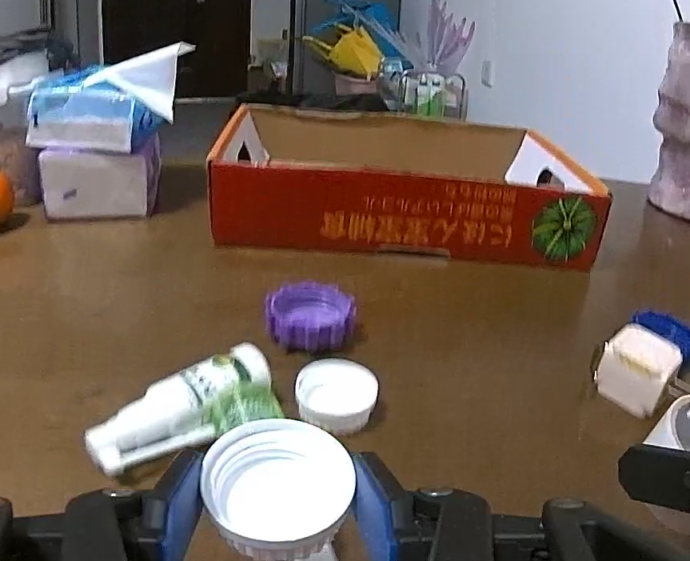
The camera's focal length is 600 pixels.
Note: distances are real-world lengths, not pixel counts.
Going straight from the point at 539,501 to the point at 359,18 covers 265 cm.
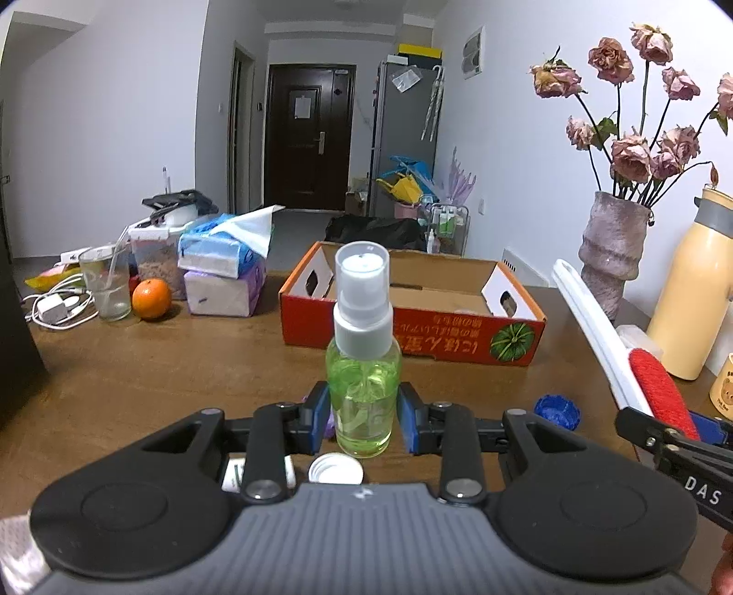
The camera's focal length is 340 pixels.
Going straight from the point at 318,197 to the point at 539,289 covers 433 cm.
